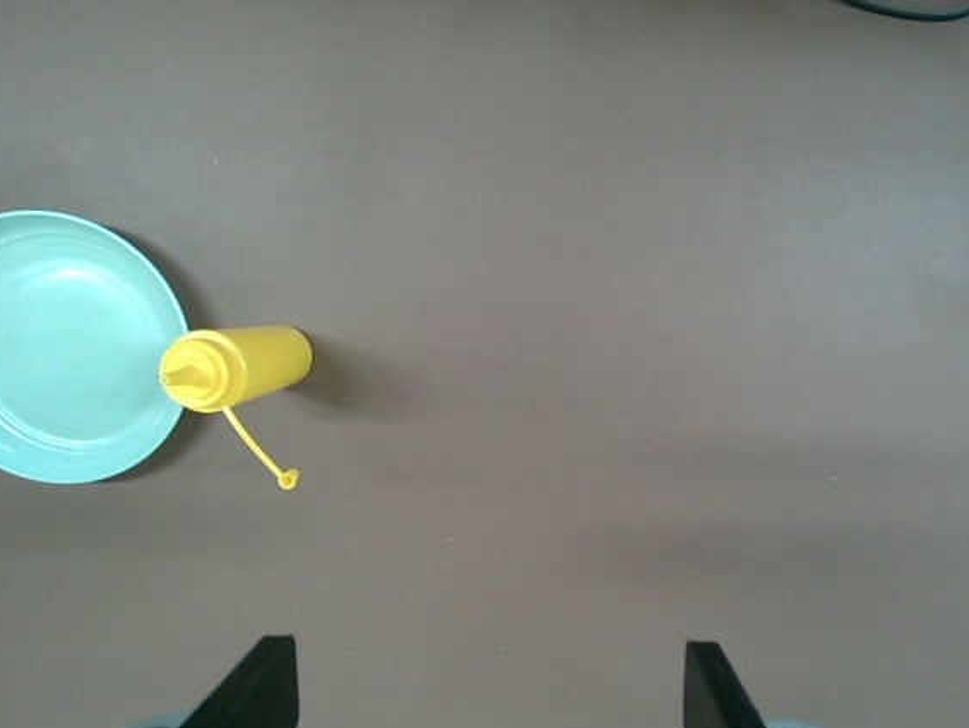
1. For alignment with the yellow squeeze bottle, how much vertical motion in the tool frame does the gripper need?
6.1 cm up
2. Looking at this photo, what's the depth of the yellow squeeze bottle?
36.5 cm
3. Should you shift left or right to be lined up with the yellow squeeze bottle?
left
